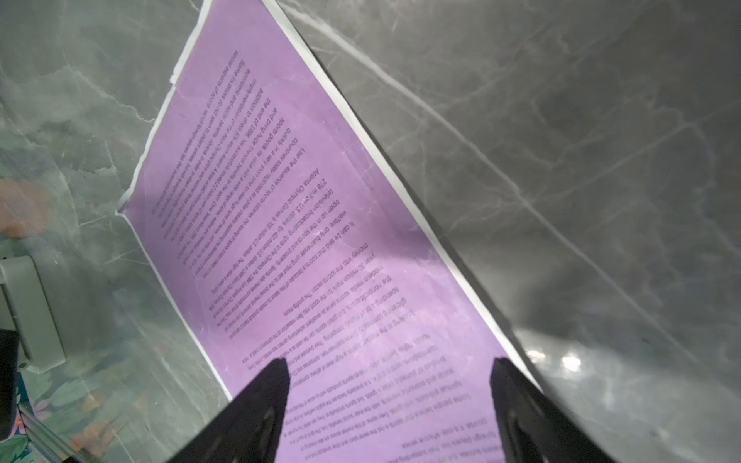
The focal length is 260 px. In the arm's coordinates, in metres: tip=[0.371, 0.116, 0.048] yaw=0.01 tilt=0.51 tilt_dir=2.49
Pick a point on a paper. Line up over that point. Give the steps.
Paper: at (299, 259)
Going straight down, the gripper lands at: (414, 320)
Gap right in the image ≈ -0.072 m
Gap up in the image ≈ 0.022 m
Image right, in the arm's axes = (cos(yaw), sin(yaw)) = (cos(0.01), sin(0.01)) = (1.000, 0.010)
Image up, in the arm's axes = (-sin(yaw), cos(yaw)) = (-0.010, 1.000)
Move = gap right * image right + gap up * image up = -0.072 * (1.000, 0.010) + 0.022 * (-0.010, 1.000) = (-0.072, 0.021) m
New position = tip + move = (0.371, 0.116) + (-0.072, 0.021) = (0.299, 0.137) m
Distance to move = sqrt((-0.072)^2 + 0.021^2) = 0.075 m
Lined up already (within 0.02 m)? 0.075 >= 0.02, so no
